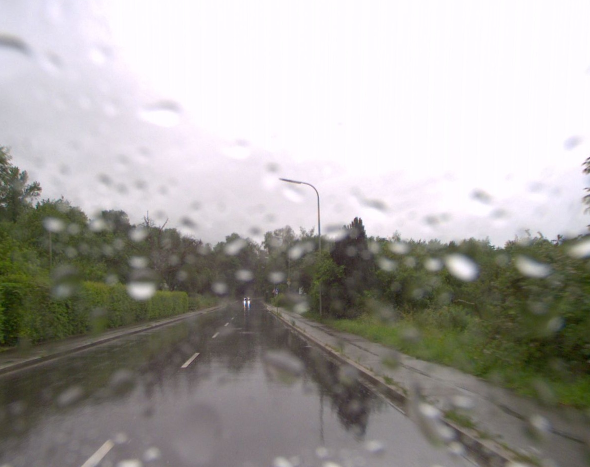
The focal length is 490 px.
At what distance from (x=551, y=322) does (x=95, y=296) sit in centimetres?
1840

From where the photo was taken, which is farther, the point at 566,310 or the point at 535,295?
the point at 535,295

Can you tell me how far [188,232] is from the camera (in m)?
61.8

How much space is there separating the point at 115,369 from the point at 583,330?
2158 cm

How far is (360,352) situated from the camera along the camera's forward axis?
12.7 m

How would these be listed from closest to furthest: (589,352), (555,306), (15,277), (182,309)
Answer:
(589,352) → (555,306) → (15,277) → (182,309)

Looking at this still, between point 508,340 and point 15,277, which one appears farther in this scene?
point 15,277

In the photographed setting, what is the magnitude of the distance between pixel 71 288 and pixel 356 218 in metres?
15.4

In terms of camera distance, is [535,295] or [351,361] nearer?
[535,295]

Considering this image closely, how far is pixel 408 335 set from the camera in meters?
15.8

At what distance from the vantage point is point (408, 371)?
922cm

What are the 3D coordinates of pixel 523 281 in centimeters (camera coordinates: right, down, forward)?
(440, 99, 1015)

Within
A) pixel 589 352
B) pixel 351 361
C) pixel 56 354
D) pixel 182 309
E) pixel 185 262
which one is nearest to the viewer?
pixel 589 352

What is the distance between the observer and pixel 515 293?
1089cm

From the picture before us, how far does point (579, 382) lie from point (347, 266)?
19532mm

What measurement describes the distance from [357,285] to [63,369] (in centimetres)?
1502

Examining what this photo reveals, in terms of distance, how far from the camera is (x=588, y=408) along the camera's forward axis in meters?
6.25

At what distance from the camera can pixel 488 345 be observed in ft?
34.7

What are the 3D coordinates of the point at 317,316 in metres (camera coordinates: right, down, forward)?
(1.25, 5.43, 31.82)

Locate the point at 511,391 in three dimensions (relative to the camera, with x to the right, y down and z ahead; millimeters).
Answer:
(3111, 2321, 7324)

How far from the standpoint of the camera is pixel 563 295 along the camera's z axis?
27.4 ft

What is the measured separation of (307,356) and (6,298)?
30660mm

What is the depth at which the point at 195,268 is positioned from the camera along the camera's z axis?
65055 mm
